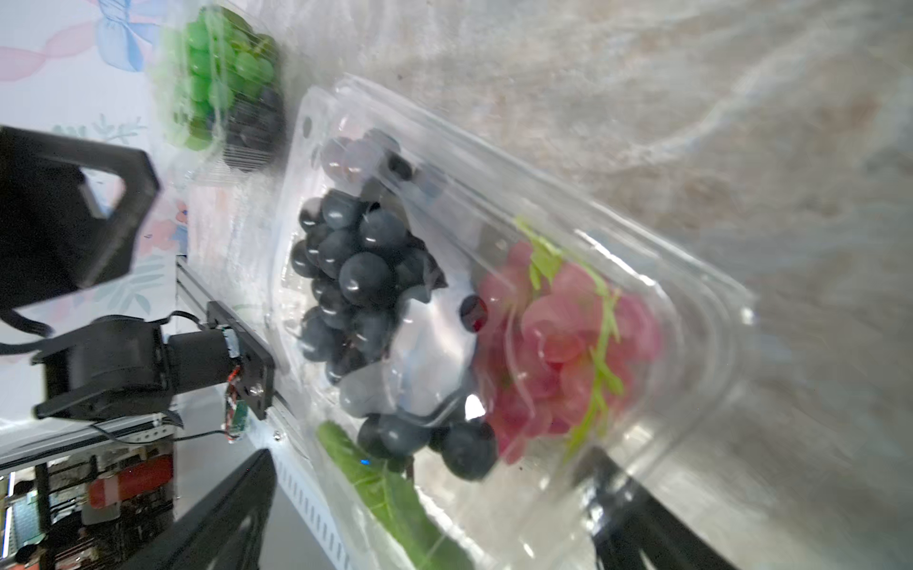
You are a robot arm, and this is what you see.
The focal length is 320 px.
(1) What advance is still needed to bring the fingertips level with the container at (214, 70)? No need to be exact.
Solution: 28 cm
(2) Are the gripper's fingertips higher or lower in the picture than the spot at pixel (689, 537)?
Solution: higher
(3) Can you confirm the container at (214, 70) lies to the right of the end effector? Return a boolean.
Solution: false
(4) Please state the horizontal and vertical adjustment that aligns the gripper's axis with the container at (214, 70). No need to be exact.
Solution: left by 21 cm and up by 12 cm
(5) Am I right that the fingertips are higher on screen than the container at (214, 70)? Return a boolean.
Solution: false
